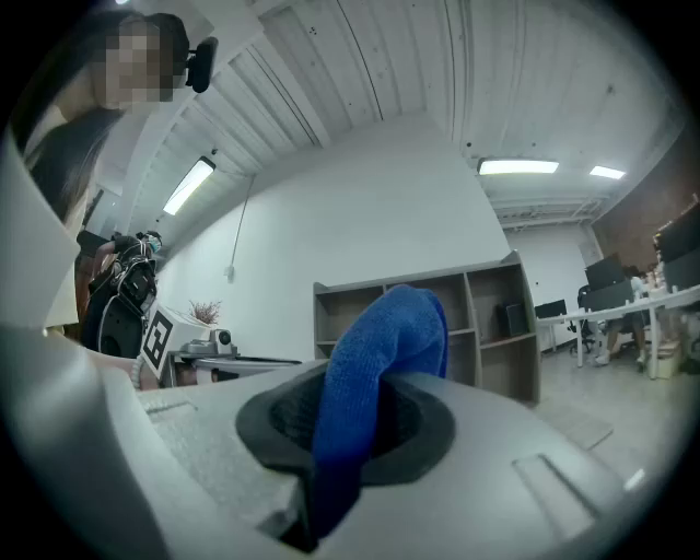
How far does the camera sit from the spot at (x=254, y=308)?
1074 millimetres
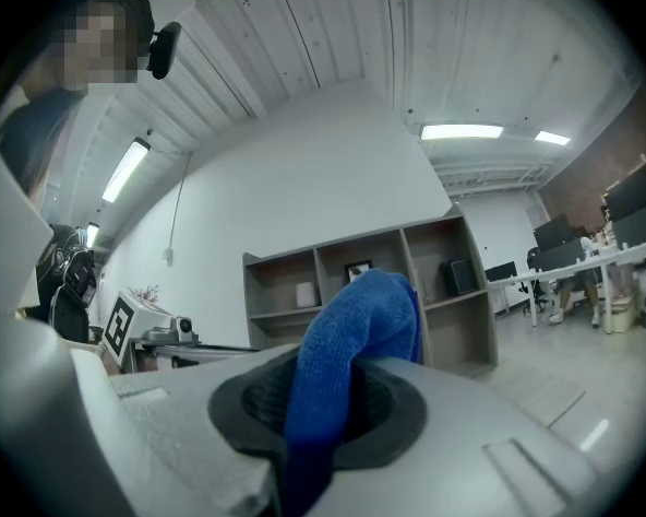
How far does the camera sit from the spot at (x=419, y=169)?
735 millimetres
